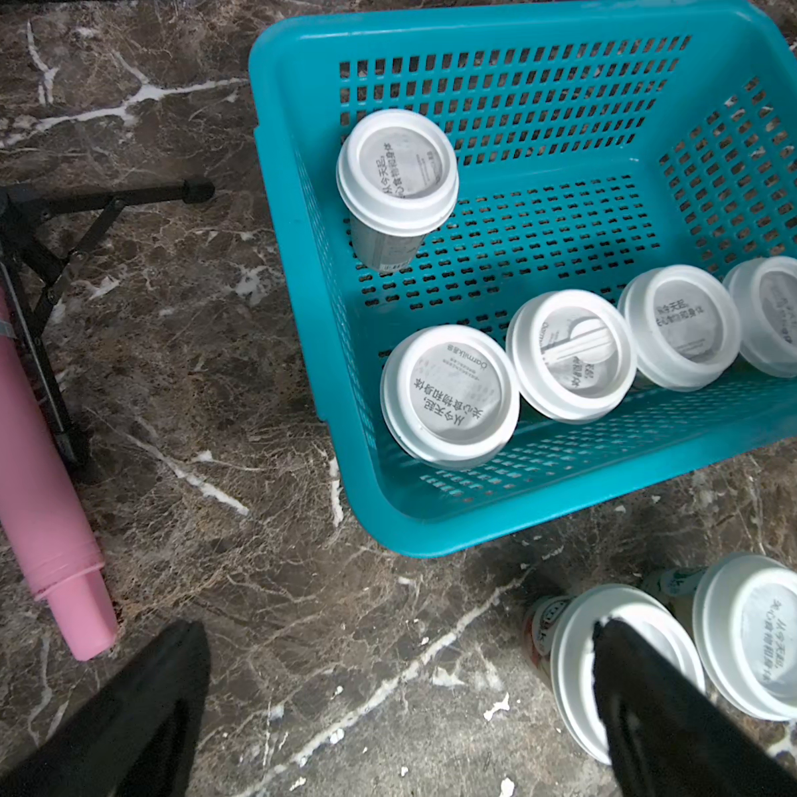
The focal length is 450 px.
Input: Estimate how far the black tripod stand at <28, 241> sits to the left or right of the gripper tips. [centimetres]
Output: 19.0 centimeters left
Input: How much does the wrist need to advance for the fingertips to be even with the turquoise basket at <531, 30> in centimetres?
Output: ~26.7 centimeters
Input: Quick one: lateral offset from the jaws to the pink slim bottle at <0, 429> in centimetres?
Output: 20.3 centimeters left
Input: What's the z-distance of the pink slim bottle at <0, 429> from the camera in centimetres?
Output: ~22.8 centimeters
Input: Say the move that gets the fingers lined up with the turquoise basket at <531, 30>. [centimetres]
Output: 8.0 centimeters right and 14.6 centimeters up
